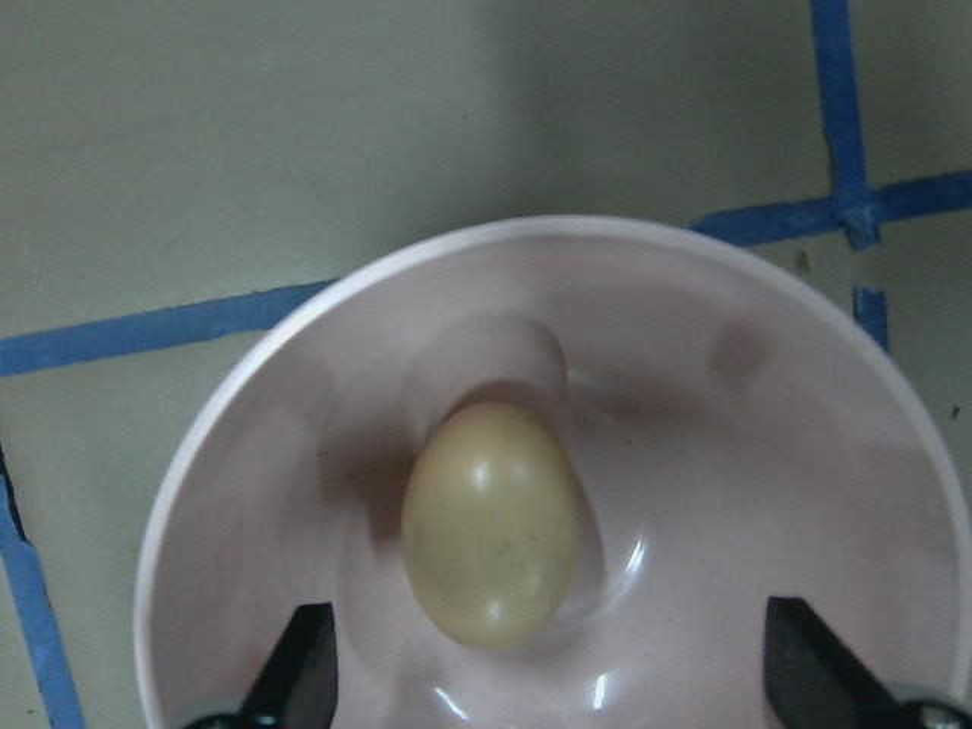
I need to know whether the egg is less than 1 centimeter from the hand's fingertips. Yes or no? -> No
